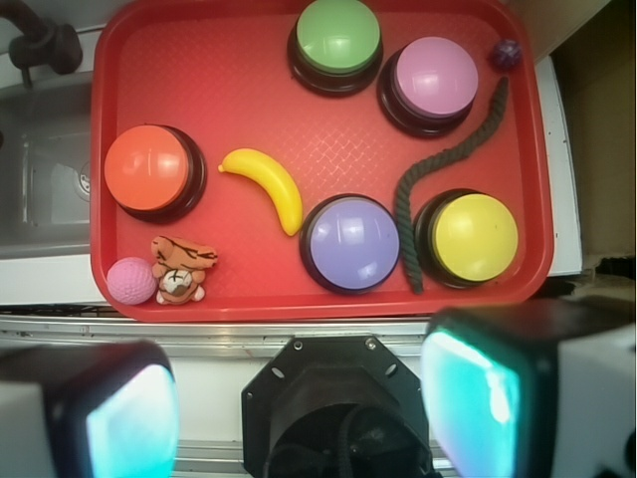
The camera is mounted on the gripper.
If I'm looking through this camera, how far away is the spot at pixel (187,141)? (Unit: cm) A rough figure will do. Use a full sentence.
The camera is separated from the spot at pixel (187,141) by 28 cm.

Say how far the spot at pixel (22,144) is from the spot at pixel (264,27). (Unit: cm) A rough figure will do. Reply in plain English.
Straight-line distance, the spot at pixel (22,144) to the spot at pixel (264,27): 28 cm.

Taking depth into account, what's the distance between the spot at pixel (267,232) and the spot at pixel (611,86)? (Unit: cm) A rough figure will do. Use a full sentence.
The spot at pixel (267,232) and the spot at pixel (611,86) sit about 33 cm from each other.

The spot at pixel (26,257) — depth? (Unit: cm) A rough figure will do. Use a full sentence.
The z-distance from the camera to the spot at pixel (26,257) is 30 cm.

